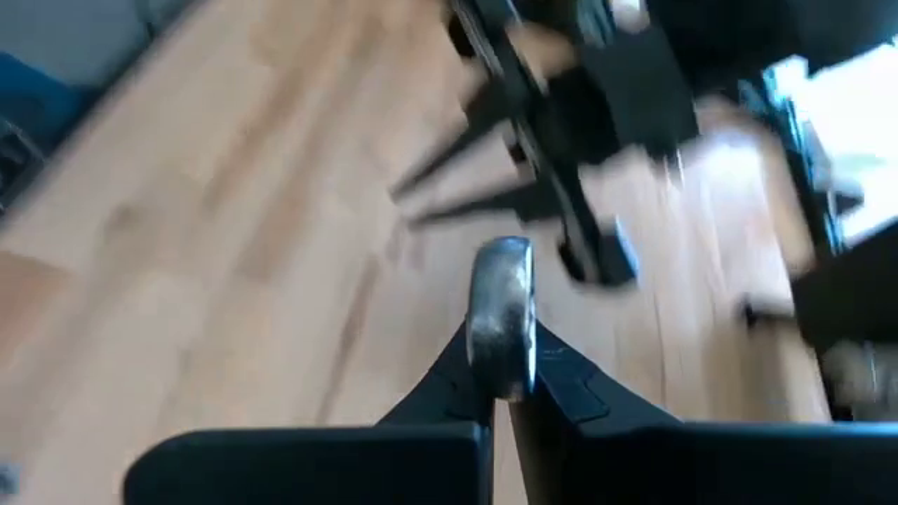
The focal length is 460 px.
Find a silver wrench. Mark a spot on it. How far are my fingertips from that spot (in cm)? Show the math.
Where the fingertips would meet: pixel (501, 331), depth ≈ 10.9 cm
Silver wrench: pixel (501, 309), depth ≈ 6.9 cm
Ahead = object depth - fingertip depth = 6.9 - 10.9 = -4.0 cm
Right of the fingertips ≈ -0.4 cm
Down from the fingertips ≈ -1.0 cm
Total distance = √(ahead² + right² + down²) = √((-4.0)² + (-0.4)² + (-1.0)²) = 4.1 cm
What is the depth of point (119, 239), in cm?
31.0
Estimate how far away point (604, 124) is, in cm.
22.6
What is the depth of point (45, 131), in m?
0.32
